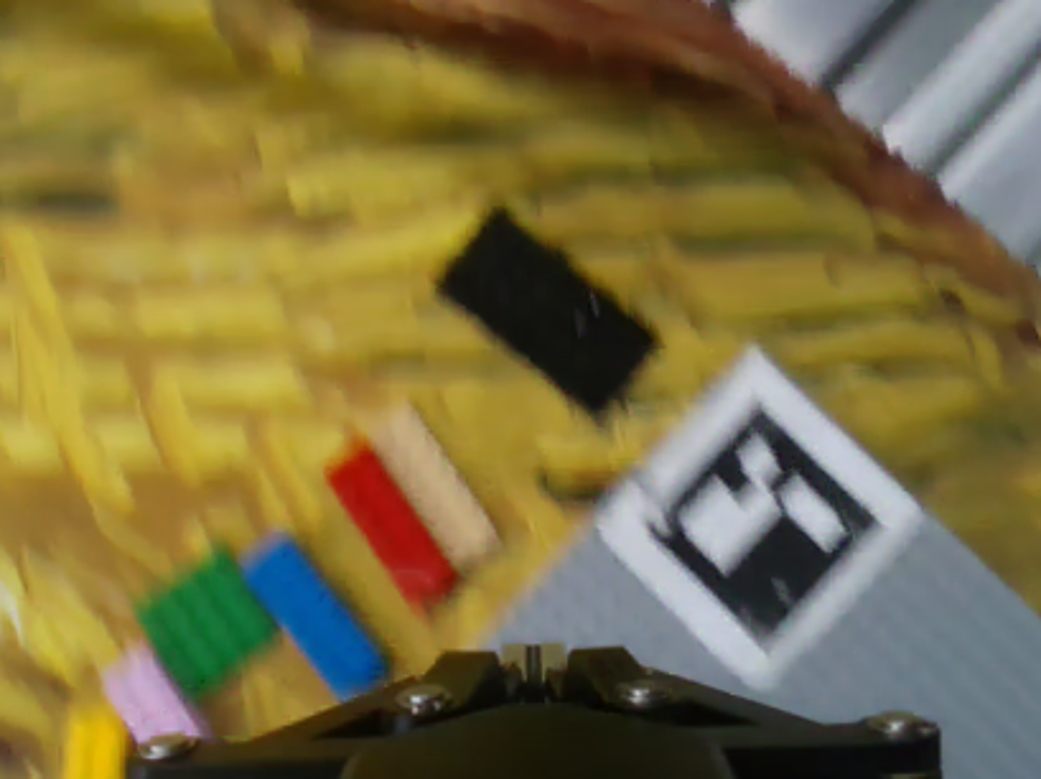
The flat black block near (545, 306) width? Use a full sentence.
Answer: To fit around the flat black block near (545, 306), the fingers should spread 3.0 centimetres.
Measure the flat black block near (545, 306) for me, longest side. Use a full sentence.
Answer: From one end to the other, the flat black block near (545, 306) is roughly 6.3 centimetres.
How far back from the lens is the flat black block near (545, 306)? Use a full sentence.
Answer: The picture puts the flat black block near (545, 306) at a depth of 33.8 centimetres.
